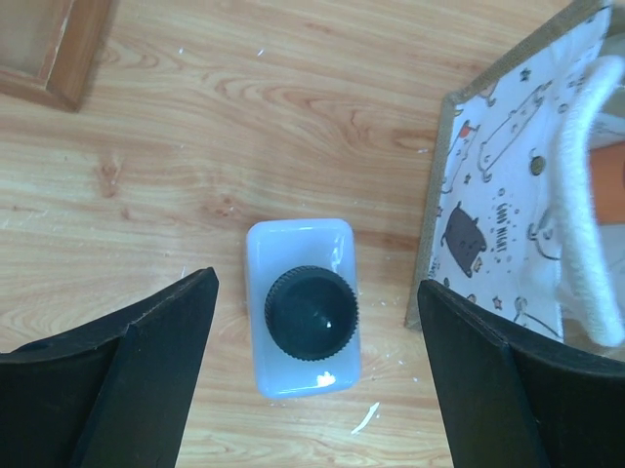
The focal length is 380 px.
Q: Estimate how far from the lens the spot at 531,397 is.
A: 7 cm
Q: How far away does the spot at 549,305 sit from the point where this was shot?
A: 20 cm
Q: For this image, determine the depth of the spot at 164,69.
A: 30 cm
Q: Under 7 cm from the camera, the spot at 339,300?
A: Nope
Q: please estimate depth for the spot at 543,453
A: 7 cm
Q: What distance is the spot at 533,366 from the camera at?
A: 7 cm
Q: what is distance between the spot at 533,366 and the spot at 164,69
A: 33 cm
